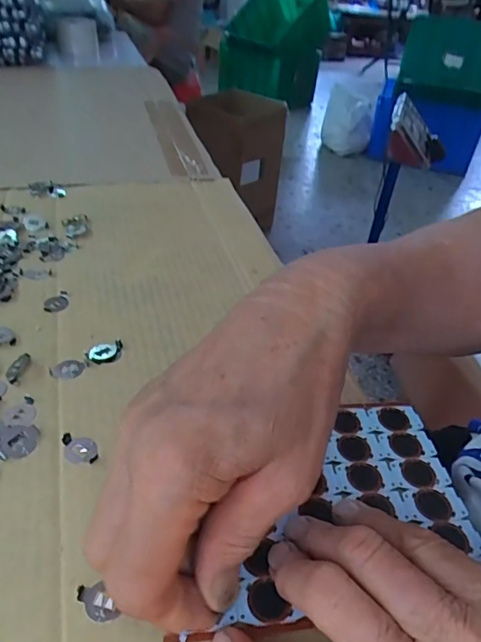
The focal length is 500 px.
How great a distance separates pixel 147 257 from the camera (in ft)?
1.370

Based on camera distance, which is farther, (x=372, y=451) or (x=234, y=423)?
(x=372, y=451)

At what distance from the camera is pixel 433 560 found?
18.6cm

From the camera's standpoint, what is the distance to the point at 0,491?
0.784 ft

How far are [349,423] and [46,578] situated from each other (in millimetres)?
170

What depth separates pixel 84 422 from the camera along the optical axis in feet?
0.907

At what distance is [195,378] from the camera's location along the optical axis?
17.5 cm

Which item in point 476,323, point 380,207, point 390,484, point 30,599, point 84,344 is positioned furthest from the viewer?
point 380,207

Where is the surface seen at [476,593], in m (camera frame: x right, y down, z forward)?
(0.080, 0.093, 0.170)

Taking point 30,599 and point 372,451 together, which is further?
point 372,451

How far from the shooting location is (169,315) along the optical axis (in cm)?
35.7

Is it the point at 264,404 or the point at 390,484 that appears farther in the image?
the point at 390,484

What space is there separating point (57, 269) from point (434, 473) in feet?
0.984

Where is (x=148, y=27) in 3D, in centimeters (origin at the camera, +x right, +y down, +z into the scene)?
(-33.4, -106.6, 181.7)

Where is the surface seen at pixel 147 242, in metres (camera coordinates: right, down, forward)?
(-0.081, -0.068, 0.436)

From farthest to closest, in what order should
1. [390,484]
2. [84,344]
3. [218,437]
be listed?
[84,344], [390,484], [218,437]

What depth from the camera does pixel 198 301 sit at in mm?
373

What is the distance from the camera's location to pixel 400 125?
120.0 cm

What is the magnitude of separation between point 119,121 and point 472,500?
25.94 inches

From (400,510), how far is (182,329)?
17.8 centimetres

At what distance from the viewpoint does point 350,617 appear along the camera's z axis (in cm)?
16.3

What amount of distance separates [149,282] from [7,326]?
0.108m

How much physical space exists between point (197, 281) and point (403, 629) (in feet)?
0.916
